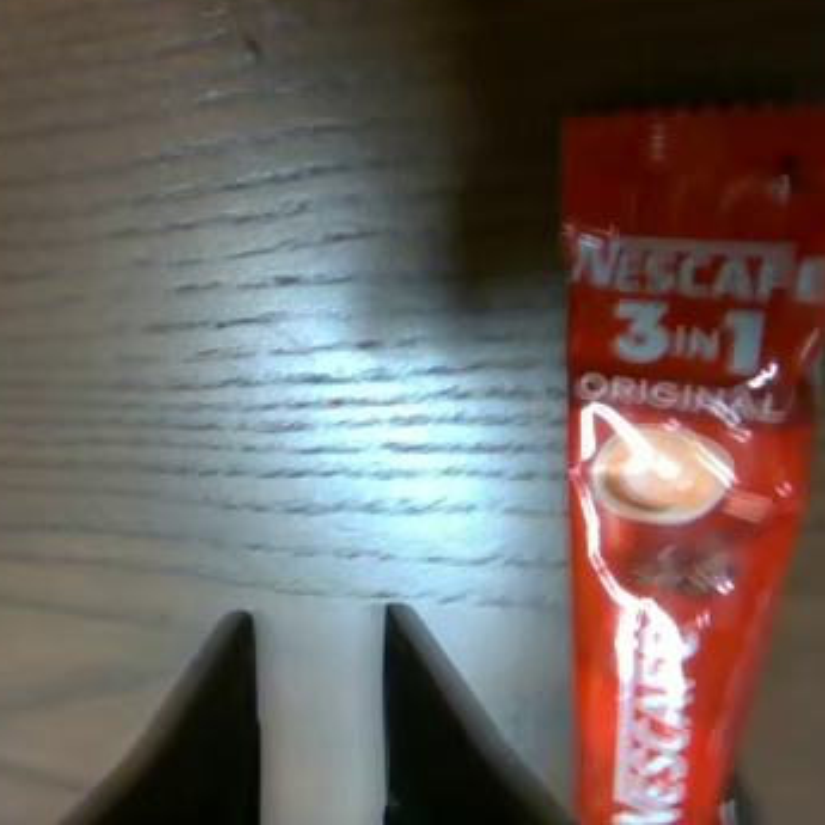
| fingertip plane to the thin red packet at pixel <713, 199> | 1 cm. |
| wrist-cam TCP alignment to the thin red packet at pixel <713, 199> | Right by 4 cm, up by 6 cm. |
